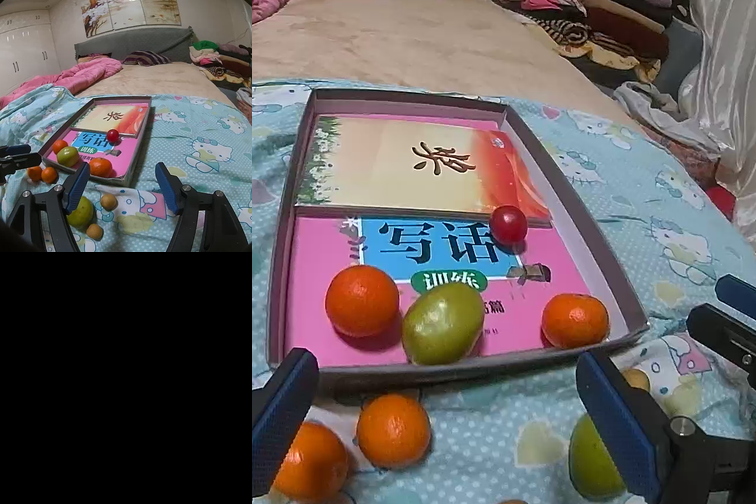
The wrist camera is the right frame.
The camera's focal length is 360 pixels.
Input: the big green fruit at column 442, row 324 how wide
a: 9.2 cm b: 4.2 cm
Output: b
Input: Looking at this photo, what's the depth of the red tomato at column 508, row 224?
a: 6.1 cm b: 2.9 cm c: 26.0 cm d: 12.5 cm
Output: c
